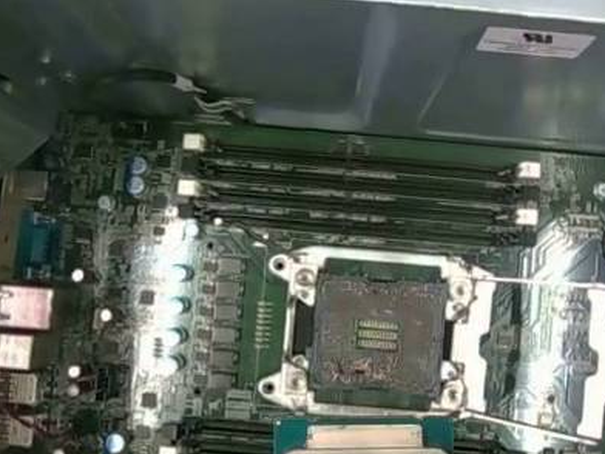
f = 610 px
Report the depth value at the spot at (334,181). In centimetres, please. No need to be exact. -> 28
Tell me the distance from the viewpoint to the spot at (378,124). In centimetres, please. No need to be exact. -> 27
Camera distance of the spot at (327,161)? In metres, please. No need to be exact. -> 0.28
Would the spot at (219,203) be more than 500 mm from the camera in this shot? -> No
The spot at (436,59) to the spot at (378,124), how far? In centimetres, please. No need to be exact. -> 8
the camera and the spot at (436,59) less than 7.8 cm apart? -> No
